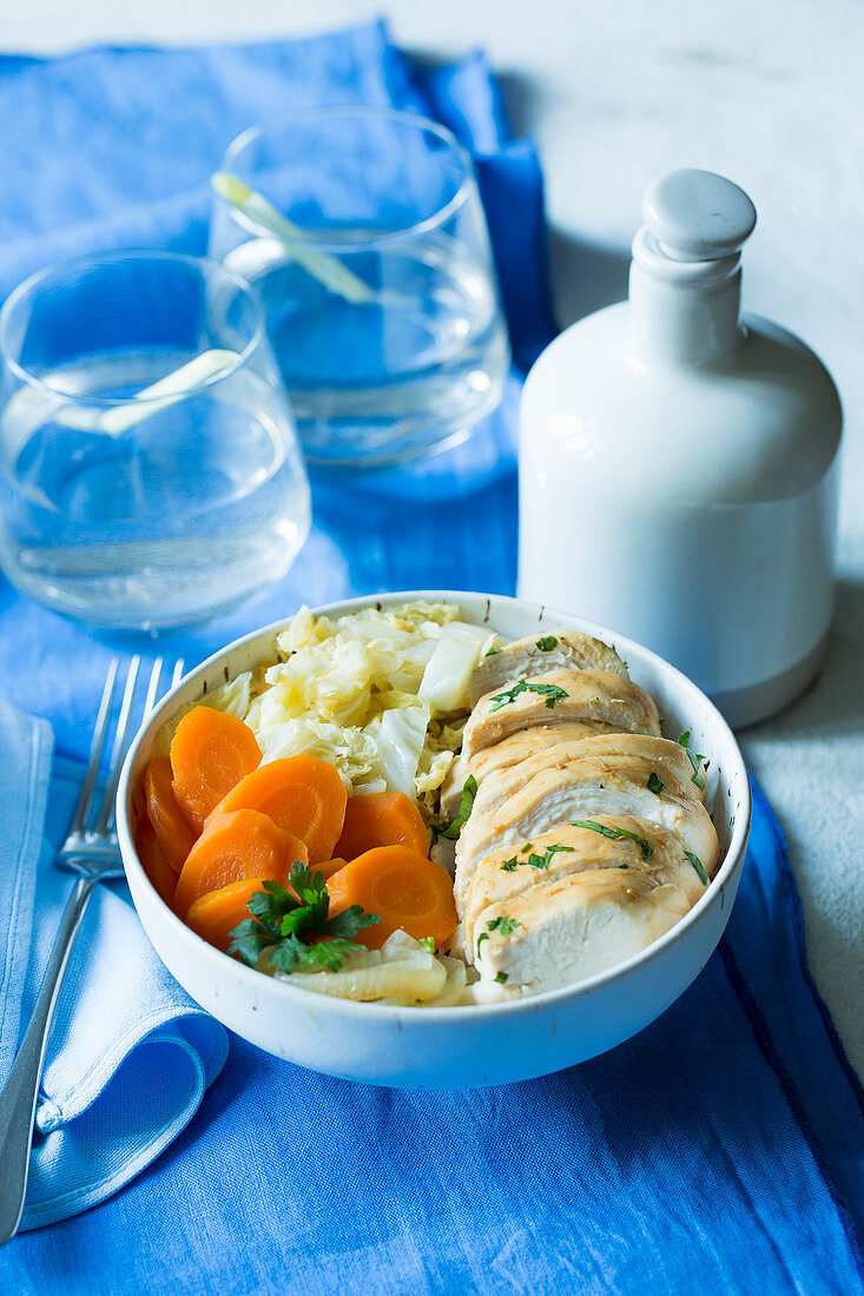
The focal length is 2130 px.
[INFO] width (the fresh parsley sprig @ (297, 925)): 1.5 inches
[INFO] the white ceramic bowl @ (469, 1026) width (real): 5.9 inches
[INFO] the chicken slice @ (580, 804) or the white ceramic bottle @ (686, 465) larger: The white ceramic bottle
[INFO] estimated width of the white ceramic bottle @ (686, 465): 4.0 inches
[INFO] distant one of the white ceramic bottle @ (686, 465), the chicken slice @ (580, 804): The white ceramic bottle
